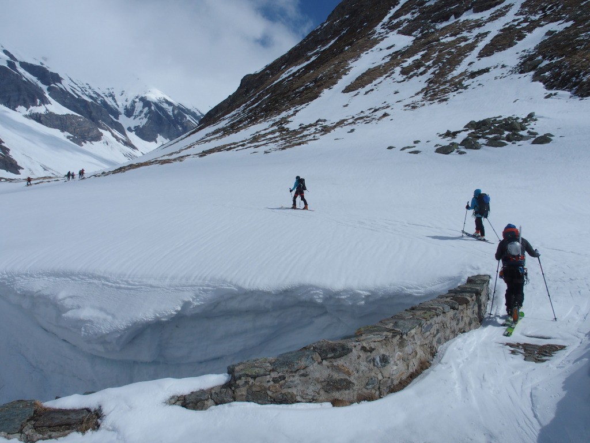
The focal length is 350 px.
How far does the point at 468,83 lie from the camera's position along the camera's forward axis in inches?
1337

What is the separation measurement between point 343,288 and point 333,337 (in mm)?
929

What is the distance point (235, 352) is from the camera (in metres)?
6.54

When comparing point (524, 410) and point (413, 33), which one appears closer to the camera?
point (524, 410)

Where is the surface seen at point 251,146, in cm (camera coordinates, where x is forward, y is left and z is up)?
(3203, 393, 675)

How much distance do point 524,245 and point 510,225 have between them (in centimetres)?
36

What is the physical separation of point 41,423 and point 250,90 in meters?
78.1

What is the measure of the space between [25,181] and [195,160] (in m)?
27.6

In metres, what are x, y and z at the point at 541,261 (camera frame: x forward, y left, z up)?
(7.07, -4.93, -0.80)

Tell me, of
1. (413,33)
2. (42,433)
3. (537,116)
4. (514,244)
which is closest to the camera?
(42,433)

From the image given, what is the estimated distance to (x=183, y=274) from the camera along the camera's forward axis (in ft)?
23.1

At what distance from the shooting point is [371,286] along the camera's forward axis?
20.8ft

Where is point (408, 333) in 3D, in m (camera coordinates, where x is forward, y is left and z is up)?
(4.05, -1.30, -1.28)

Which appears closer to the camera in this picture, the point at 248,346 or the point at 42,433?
the point at 42,433

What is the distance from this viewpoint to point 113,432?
3.07 metres

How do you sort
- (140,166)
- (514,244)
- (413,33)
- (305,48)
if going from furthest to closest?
(305,48) > (413,33) > (140,166) > (514,244)

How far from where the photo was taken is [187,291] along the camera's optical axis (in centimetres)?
655

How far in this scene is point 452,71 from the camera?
1508 inches

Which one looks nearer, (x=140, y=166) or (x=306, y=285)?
(x=306, y=285)

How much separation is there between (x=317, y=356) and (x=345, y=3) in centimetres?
9004

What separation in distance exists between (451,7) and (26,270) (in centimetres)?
6550

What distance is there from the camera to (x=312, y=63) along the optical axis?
63219 millimetres

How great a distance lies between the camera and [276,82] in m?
64.5
